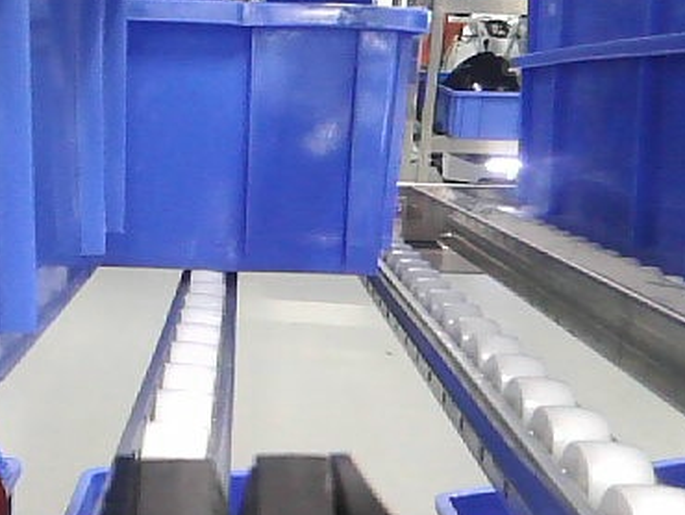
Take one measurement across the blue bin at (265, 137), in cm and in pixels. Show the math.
Physical span ≈ 17.6 cm
Opposite edges: (258, 268), (274, 4)
Span in the image = sqrt((274 - 258)^2 + (268 - 4)^2) = 264 px
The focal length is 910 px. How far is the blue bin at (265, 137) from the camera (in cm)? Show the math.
Distance from the camera = focal length * physical span / span in the image = 910 * 17.6 / 264 = 60.7 cm
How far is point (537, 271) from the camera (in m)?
0.659
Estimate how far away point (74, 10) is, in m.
0.385
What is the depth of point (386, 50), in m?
0.588
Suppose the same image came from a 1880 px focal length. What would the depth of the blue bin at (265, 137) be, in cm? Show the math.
Distance from the camera = focal length * physical span / span in the image = 1880 * 17.6 / 264 = 125.3 cm
